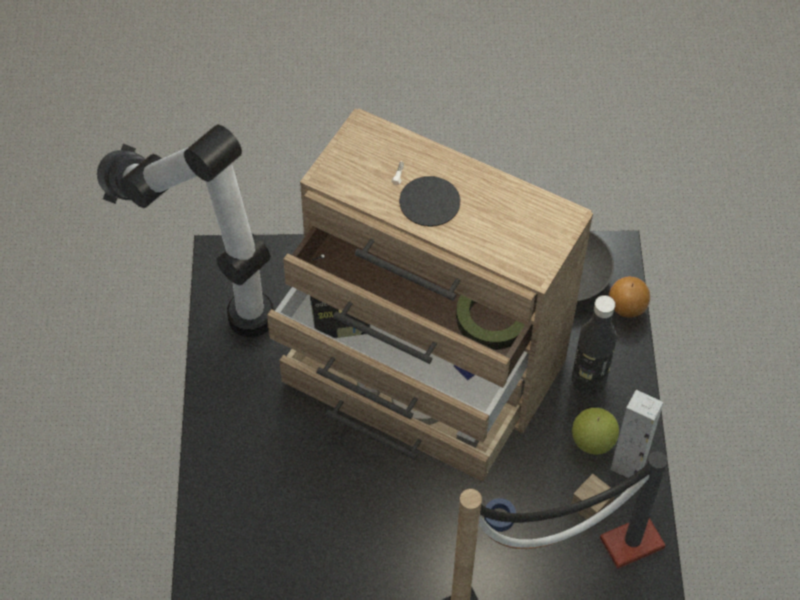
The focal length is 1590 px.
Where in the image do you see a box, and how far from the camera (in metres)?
(636, 434), 2.466 metres

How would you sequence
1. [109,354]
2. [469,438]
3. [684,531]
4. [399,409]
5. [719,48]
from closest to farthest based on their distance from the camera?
[399,409] → [469,438] → [684,531] → [109,354] → [719,48]

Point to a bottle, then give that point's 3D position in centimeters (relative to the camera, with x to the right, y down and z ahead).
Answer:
(595, 349), at (31.3, 7.9, 255.2)

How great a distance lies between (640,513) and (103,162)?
1.045 metres

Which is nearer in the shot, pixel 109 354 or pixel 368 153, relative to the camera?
pixel 368 153

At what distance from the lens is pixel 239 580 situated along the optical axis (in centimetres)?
248.0

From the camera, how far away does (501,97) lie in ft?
13.593

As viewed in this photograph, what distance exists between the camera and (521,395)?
8.386ft

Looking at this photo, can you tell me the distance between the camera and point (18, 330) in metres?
3.739

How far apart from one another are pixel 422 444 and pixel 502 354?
29.9 centimetres

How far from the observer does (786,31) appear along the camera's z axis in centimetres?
427.9

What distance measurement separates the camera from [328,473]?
2.583m

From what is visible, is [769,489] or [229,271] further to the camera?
[769,489]

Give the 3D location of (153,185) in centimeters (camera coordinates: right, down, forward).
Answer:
(-38.5, -17.9, 249.0)

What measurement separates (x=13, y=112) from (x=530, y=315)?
219.2 cm

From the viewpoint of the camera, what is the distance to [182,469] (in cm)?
258.5

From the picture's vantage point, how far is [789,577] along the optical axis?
3415mm

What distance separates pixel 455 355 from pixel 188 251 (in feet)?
5.308

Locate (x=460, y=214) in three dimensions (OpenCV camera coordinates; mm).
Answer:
(89, -126, 2354)
